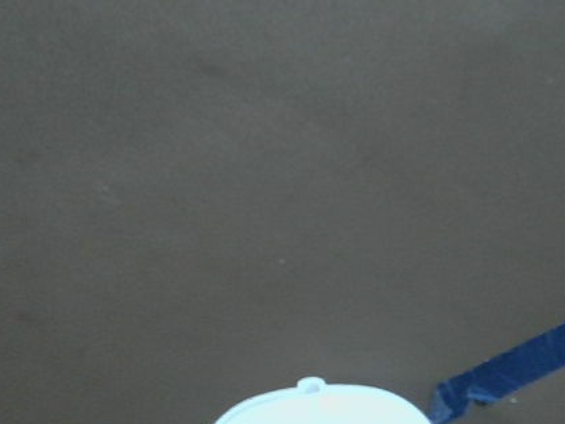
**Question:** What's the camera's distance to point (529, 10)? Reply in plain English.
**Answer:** The camera's distance to point (529, 10) comes out to 130 mm.

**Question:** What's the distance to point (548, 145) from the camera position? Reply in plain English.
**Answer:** The camera's distance to point (548, 145) comes out to 134 mm.

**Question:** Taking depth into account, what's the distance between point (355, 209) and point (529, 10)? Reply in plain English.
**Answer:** From point (355, 209) to point (529, 10) it is 54 mm.

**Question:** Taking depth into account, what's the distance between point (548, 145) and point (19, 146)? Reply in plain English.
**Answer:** Measured point to point, point (548, 145) and point (19, 146) are 112 mm apart.

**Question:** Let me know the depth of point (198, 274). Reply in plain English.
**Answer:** Relative to the camera, point (198, 274) sits at a depth of 137 mm.

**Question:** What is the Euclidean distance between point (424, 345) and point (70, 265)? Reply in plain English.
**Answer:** The distance from point (424, 345) to point (70, 265) is 80 mm.

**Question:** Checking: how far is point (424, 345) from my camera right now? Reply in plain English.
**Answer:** Point (424, 345) is at a depth of 140 mm.

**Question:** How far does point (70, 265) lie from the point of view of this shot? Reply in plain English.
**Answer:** In this image, the depth of point (70, 265) is roughly 136 mm.

